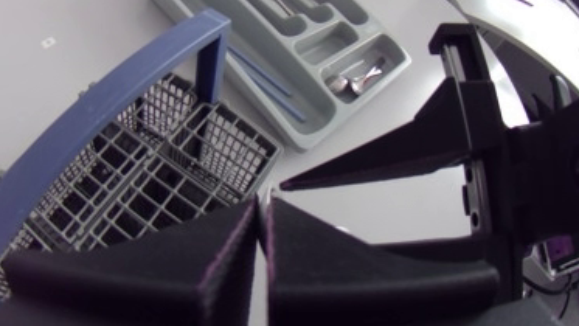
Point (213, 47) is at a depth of 205 millimeters.
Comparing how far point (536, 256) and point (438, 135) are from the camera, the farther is point (536, 256).
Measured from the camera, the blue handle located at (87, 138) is 126 millimeters away.
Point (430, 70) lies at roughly 588 millimeters from the camera.
